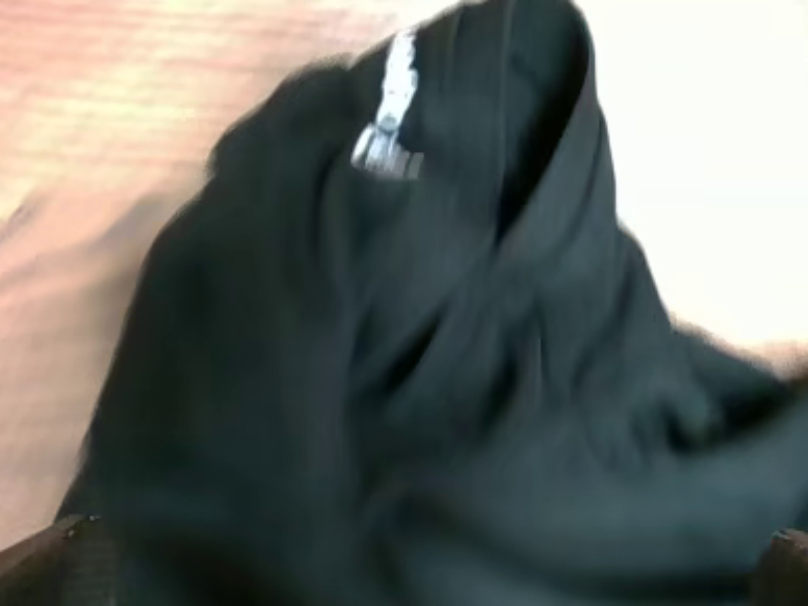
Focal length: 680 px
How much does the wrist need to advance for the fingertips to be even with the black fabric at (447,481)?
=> 9.3 centimeters
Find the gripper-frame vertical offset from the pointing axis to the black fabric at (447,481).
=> down: 6.5 centimeters
